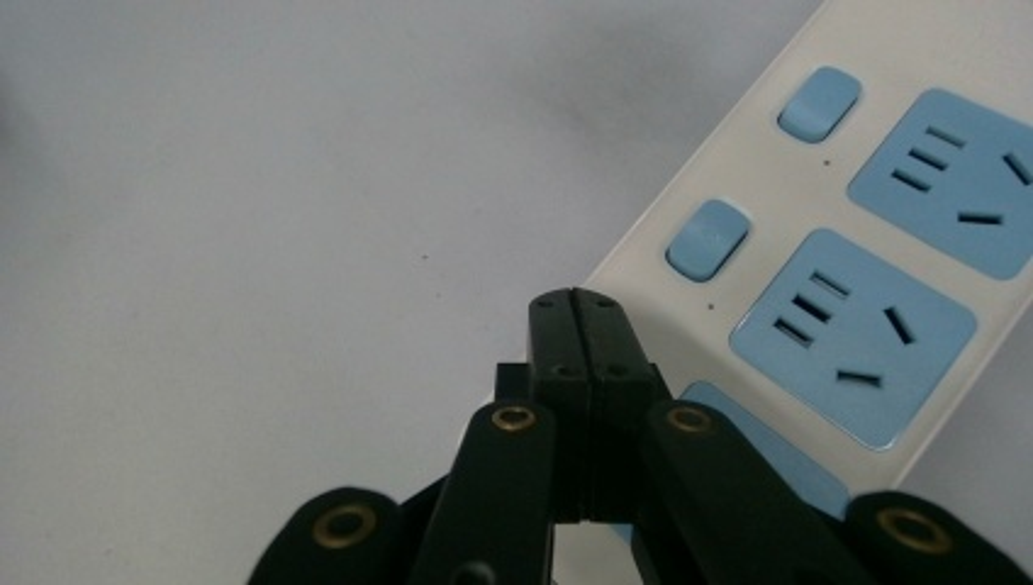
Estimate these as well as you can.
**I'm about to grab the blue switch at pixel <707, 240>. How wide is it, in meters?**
0.012 meters.

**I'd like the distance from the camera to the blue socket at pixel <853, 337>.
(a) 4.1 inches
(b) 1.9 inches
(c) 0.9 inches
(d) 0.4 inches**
(a)

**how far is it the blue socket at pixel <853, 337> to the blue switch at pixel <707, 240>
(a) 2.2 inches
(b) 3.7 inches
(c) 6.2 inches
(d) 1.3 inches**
(d)

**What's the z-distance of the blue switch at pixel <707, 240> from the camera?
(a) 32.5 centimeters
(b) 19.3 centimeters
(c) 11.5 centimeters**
(c)

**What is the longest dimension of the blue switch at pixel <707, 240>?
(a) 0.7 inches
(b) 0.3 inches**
(a)

